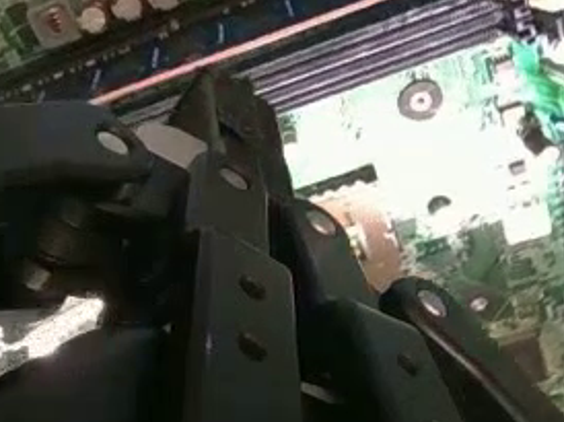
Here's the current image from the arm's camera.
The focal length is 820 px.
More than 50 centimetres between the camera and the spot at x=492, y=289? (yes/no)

no

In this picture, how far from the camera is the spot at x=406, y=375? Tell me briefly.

About 9.2 centimetres.

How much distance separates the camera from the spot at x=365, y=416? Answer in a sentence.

The spot at x=365, y=416 sits about 8.8 centimetres away.

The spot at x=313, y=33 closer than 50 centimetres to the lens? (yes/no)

yes

